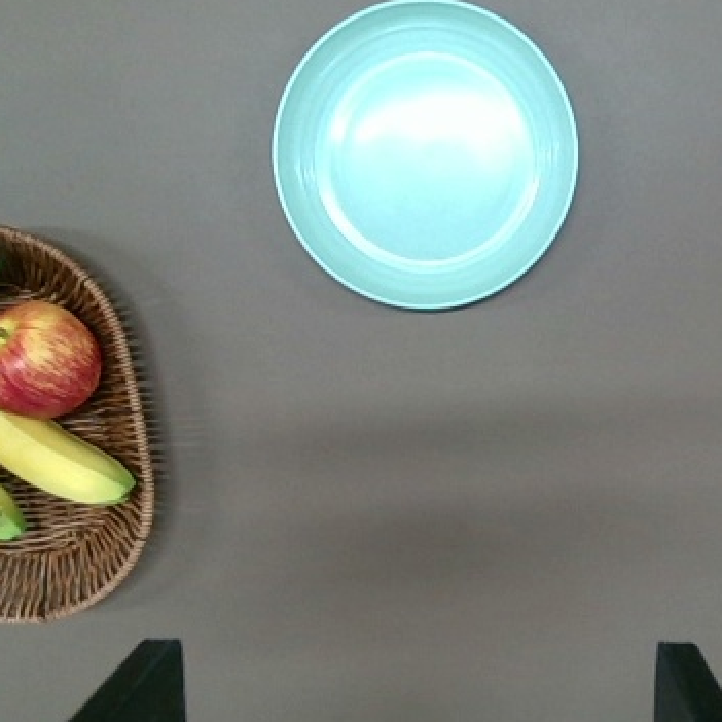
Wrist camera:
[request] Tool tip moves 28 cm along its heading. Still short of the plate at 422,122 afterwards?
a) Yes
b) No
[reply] a)
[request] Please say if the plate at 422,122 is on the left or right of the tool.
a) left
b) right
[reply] a)
